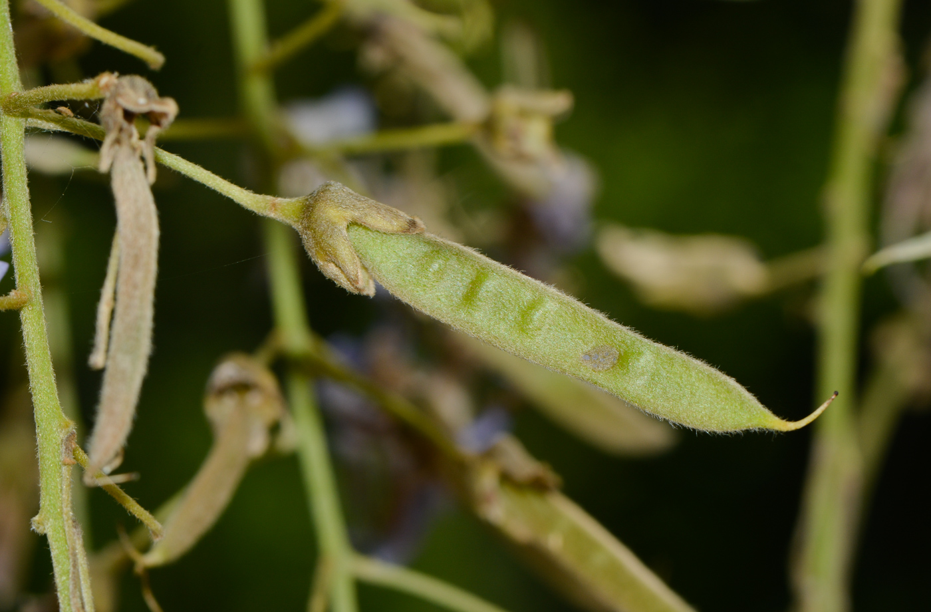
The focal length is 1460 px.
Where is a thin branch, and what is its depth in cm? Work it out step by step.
Pixel: (179, 165)
Endpoints: (23, 110), (300, 216)
Size in the image = √((300 - 23)² + (216 - 110)²) = 297 px
Real size ≈ 2.0 cm
Distance from the camera = focal length · real size / size in the image = 1460 · 2.0 / 297 = 9.8 cm
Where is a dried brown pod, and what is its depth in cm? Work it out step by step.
Pixel: (130, 257)
Endpoints: (113, 467), (137, 78)
Size in the image = √((137 - 113)² + (467 - 78)²) = 390 px
Real size ≈ 2.6 cm
Distance from the camera = focal length · real size / size in the image = 1460 · 2.6 / 390 = 9.7 cm
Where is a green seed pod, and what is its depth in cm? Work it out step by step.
Pixel: (523, 313)
Endpoints: (306, 212), (794, 428)
Size in the image = √((794 - 306)² + (428 - 212)²) = 534 px
Real size ≈ 3.7 cm
Distance from the camera = focal length · real size / size in the image = 1460 · 3.7 / 534 = 10.1 cm
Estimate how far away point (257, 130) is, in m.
0.152
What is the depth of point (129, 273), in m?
0.098
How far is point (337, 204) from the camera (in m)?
0.103
